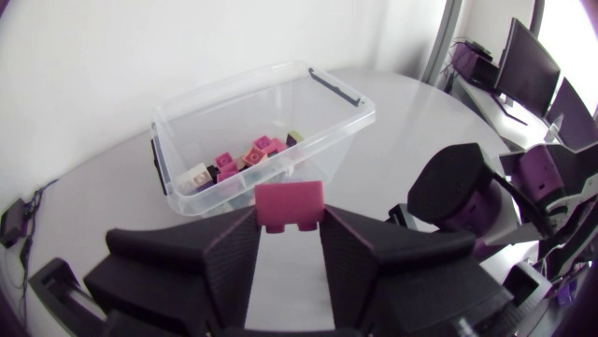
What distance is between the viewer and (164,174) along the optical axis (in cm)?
18.9

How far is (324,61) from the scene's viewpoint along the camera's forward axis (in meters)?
0.706

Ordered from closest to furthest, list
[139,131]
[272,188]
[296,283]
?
[272,188] → [296,283] → [139,131]

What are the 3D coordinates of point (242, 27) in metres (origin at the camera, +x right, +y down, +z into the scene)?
(-0.123, -0.323, 0.471)

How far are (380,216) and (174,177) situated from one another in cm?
33.9

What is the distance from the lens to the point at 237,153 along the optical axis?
409 mm

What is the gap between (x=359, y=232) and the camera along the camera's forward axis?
58mm

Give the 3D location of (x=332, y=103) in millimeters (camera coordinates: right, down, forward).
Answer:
(71, -83, 348)

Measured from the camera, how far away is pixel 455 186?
107 mm

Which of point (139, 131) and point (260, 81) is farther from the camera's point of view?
point (139, 131)

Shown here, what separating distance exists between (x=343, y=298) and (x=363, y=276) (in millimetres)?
24

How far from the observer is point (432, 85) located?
2.553ft

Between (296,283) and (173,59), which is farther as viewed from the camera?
(173,59)

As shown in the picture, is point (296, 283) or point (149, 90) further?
point (149, 90)

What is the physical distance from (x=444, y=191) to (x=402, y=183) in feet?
1.051

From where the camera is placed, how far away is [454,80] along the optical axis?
3.310 feet

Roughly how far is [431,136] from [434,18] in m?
0.978

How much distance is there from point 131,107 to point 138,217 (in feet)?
0.947

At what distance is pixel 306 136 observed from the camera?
0.430 metres

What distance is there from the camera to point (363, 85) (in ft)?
2.234

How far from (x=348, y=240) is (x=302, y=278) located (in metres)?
0.270

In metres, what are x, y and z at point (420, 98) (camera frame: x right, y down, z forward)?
(0.479, -0.199, 0.660)

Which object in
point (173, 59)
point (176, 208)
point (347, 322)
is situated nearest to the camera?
point (347, 322)
